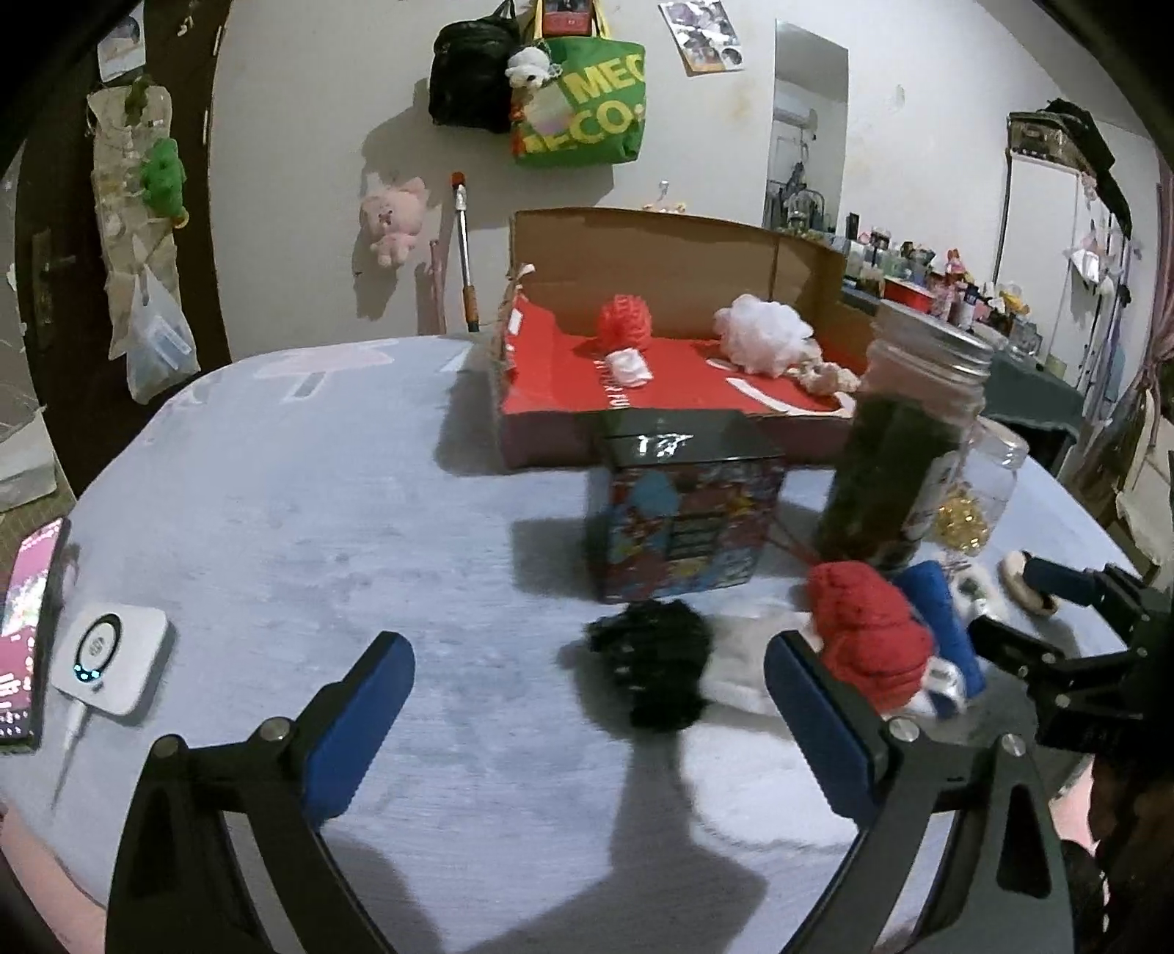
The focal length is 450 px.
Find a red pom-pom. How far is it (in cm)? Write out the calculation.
Pixel: (625, 319)
Edges: (597, 324), (651, 324)
Apparent size = 651 − 597 = 54 px
Real size ≈ 4.7 cm
Depth = focal length × real size ÷ apparent size = 450 × 4.7 ÷ 54 = 39.2 cm
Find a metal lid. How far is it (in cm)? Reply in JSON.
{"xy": [915, 332], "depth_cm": 12.8}
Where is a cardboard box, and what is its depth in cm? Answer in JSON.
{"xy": [687, 266], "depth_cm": 41.2}
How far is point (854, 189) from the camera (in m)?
1.03
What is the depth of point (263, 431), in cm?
27.3
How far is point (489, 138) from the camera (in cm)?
88.6
